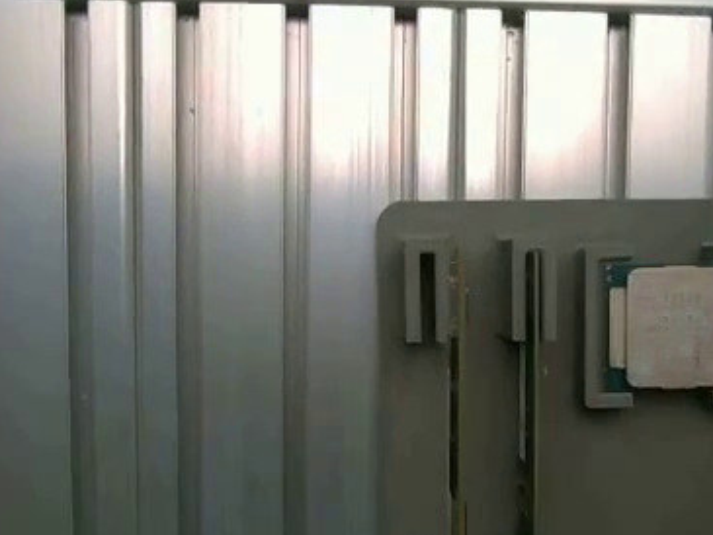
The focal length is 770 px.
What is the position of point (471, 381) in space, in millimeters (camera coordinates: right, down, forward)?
(43, 42, 280)

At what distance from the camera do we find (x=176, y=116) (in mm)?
294

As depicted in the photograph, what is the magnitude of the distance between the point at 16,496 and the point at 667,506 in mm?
245

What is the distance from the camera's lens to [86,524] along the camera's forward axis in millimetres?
289

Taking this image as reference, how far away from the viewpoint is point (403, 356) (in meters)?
0.284

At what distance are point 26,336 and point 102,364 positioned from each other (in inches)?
1.16

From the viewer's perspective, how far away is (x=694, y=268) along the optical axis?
26.6 cm

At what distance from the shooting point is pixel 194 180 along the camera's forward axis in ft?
0.961

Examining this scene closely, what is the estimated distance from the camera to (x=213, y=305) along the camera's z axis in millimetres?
290

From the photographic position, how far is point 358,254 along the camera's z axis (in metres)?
0.288

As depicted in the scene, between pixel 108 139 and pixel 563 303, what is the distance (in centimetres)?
17.8

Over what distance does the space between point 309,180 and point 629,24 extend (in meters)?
0.134

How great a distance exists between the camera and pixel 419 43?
0.291 m

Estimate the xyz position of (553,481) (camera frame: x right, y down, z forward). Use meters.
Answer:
(0.074, 0.080, 0.278)

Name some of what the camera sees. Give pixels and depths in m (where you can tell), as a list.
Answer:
- square silver processor (678,327): 0.266 m
- grey holder (639,514): 0.278 m
- ram (458,397)
